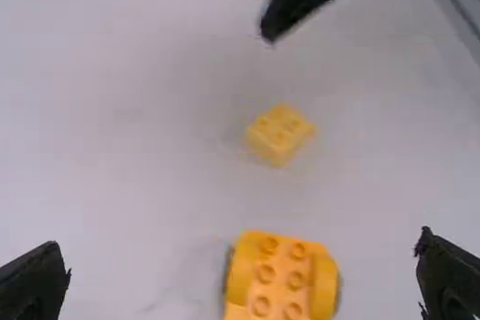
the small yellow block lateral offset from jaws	right 1.1 in
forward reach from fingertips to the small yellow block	6.3 in
